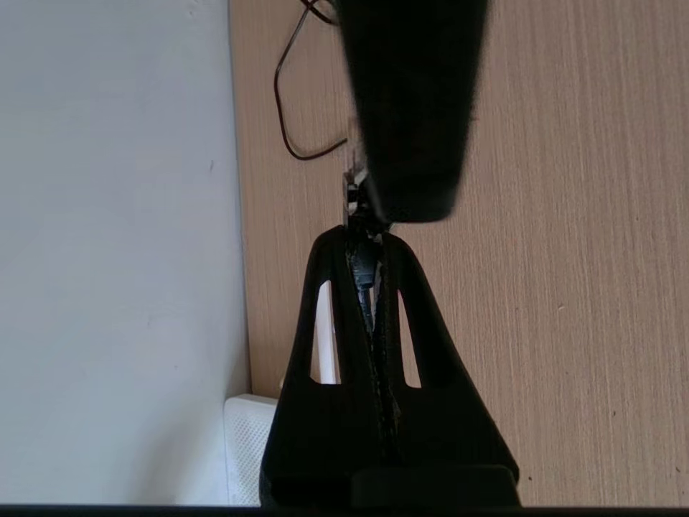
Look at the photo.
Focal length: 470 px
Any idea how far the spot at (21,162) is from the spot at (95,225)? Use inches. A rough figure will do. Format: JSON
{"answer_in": 3}
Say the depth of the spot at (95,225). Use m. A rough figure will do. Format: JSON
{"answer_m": 0.40}
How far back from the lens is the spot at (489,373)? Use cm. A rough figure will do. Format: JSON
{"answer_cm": 35}
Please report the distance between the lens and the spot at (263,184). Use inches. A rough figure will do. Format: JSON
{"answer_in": 19}
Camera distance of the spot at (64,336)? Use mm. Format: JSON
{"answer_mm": 374}
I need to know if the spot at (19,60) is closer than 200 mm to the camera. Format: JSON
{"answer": false}
